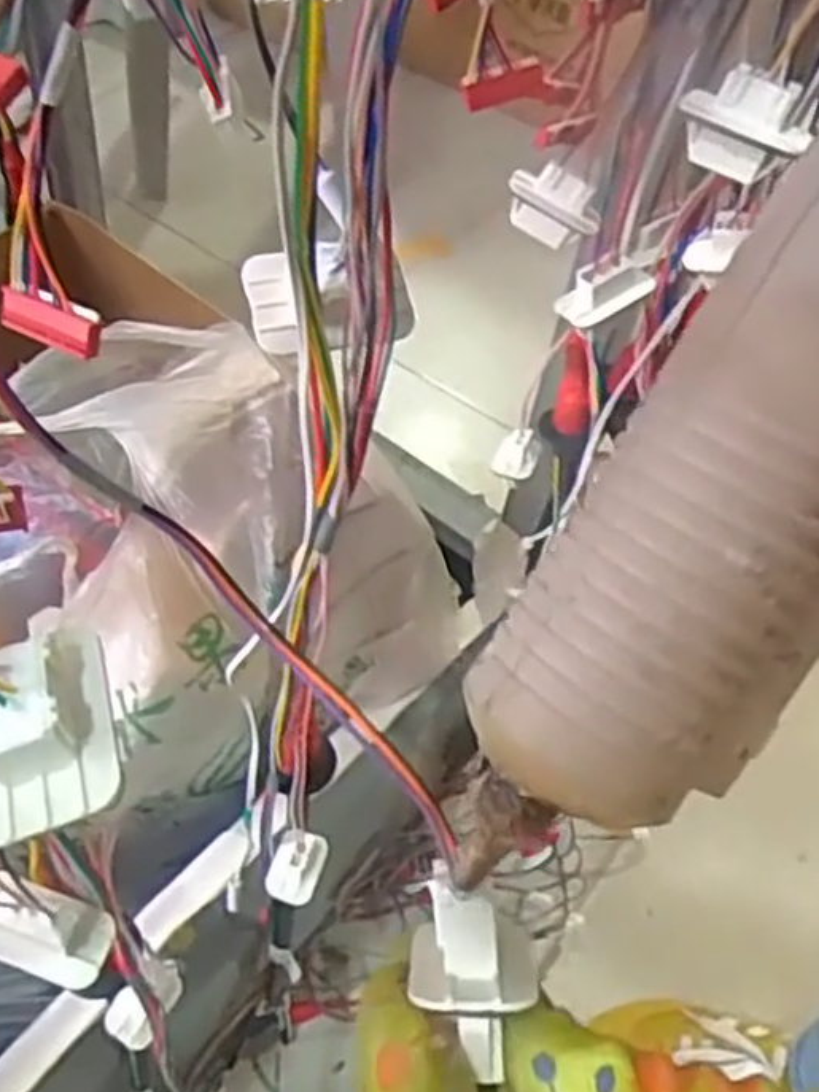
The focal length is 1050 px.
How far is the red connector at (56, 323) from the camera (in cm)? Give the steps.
Opposite edges: (1, 301), (99, 340)
Real span ≈ 2.8 cm
Span in pixels = sqrt((99 - 1)^2 + (340 - 301)^2) = 105 px
Distance from the camera = focal length * real span / span in pixels = 1050 * 2.8 / 105 = 28.0 cm
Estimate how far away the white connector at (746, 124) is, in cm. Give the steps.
Opposite edges: (684, 120), (810, 120)
Real span ≈ 4.2 cm
Span in pixels = 810 - 684 = 126 px
Distance from the camera = focal length * real span / span in pixels = 1050 * 4.2 / 126 = 35.0 cm
